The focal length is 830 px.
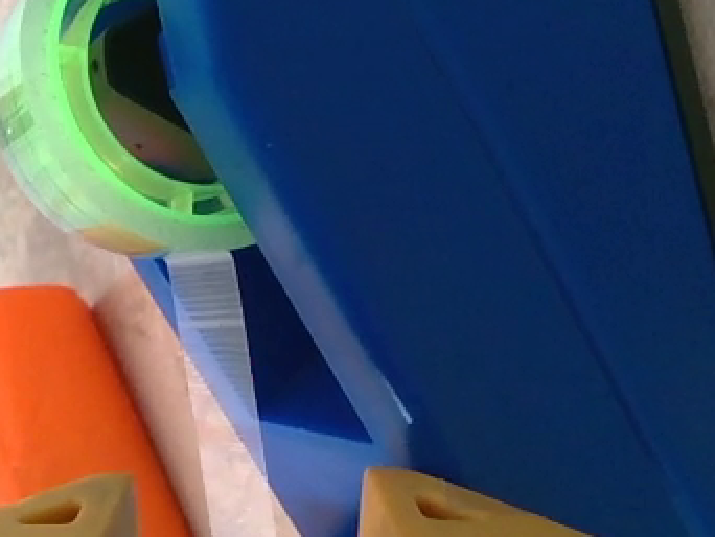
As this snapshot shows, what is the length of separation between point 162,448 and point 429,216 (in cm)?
24.5

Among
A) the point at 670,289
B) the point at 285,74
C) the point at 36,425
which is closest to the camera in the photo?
the point at 285,74

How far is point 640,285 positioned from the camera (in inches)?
3.95

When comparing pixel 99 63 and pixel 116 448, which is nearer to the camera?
pixel 99 63

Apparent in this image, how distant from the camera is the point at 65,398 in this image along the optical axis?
0.945 feet

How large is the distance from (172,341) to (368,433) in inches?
7.42

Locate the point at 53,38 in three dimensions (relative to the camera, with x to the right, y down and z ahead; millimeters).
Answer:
(-32, -24, 82)

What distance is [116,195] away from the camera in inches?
3.38

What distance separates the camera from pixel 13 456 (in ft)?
0.891

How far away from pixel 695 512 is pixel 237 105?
72 mm

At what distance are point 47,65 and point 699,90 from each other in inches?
3.15

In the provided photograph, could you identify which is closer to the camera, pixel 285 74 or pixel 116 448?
pixel 285 74

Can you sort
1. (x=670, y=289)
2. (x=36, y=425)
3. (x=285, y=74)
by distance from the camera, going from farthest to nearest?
(x=36, y=425) > (x=670, y=289) > (x=285, y=74)

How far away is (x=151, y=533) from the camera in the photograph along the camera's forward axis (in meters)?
0.284

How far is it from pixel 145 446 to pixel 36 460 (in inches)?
1.66

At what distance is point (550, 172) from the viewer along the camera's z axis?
0.094 meters

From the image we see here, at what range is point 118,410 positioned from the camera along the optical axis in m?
0.301

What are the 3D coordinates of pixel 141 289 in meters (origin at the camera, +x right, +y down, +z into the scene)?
(-0.077, 0.008, 0.289)

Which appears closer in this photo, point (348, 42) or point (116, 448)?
point (348, 42)

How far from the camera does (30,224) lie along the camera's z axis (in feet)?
1.273

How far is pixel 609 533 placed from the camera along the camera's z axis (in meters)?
0.099

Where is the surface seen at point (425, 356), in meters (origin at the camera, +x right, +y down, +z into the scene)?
(0.007, 0.009, 0.087)
